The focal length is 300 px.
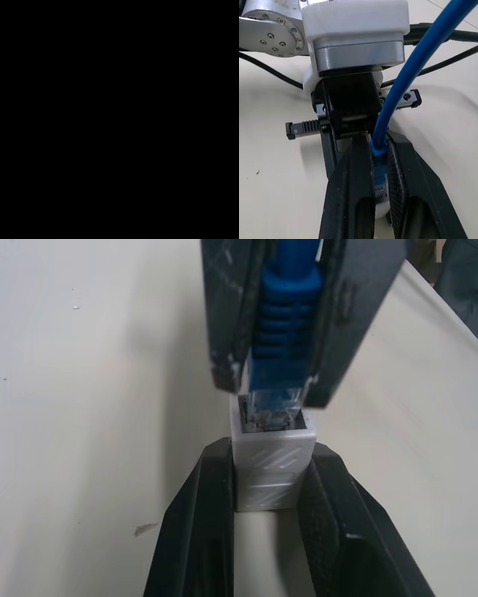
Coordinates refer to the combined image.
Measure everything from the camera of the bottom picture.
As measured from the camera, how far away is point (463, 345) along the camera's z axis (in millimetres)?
176

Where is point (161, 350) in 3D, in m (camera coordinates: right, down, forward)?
(-0.038, -0.034, 0.145)

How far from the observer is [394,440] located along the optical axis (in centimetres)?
11.7

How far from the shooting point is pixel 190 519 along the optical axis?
0.200ft

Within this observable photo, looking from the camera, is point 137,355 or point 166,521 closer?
point 166,521

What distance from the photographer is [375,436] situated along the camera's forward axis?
0.389 feet

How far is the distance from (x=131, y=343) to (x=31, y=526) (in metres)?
0.092

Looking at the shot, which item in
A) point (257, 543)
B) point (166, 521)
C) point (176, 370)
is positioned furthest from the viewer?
point (176, 370)

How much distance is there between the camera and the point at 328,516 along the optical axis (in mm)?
62

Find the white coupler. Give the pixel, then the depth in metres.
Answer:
(270, 462), 0.072 metres

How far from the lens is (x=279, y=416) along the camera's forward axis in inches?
2.65

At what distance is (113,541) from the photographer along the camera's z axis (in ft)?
0.288

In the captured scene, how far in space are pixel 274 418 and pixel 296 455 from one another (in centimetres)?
1.1

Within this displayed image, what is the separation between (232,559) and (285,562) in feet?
0.098

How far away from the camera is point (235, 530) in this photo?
8.9 cm

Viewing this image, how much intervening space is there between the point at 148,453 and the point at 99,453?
0.017m

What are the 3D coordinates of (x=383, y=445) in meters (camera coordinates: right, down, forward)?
(0.056, 0.010, 0.114)
